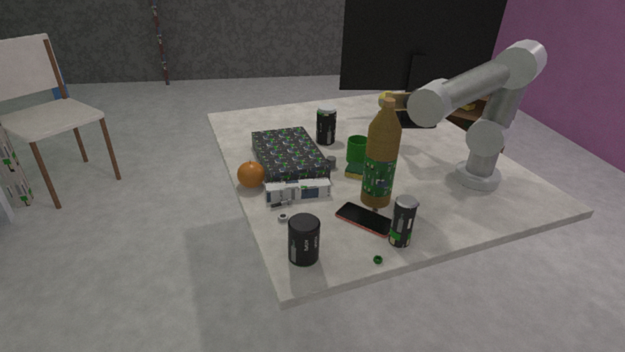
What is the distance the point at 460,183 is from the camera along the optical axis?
3.964 feet

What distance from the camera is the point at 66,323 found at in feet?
5.126

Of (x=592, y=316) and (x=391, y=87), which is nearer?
(x=391, y=87)

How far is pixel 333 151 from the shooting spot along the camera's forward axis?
1369 millimetres

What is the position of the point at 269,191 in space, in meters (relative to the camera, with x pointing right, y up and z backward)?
(-0.122, -0.045, -1.078)

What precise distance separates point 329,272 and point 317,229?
11.3cm

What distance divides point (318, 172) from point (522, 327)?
117.7cm

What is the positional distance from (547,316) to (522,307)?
9.8 cm

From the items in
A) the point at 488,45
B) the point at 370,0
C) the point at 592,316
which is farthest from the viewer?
the point at 592,316

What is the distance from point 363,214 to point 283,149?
14.20 inches

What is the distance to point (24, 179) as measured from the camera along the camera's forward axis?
219.0cm

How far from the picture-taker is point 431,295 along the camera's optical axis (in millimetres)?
1740

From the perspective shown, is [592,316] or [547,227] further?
[592,316]

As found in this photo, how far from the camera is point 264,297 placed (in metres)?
1.705

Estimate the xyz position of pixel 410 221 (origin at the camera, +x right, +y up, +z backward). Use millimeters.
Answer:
(233, -109, -903)

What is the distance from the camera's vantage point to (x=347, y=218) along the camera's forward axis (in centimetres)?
103.4

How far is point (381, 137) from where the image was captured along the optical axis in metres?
0.969
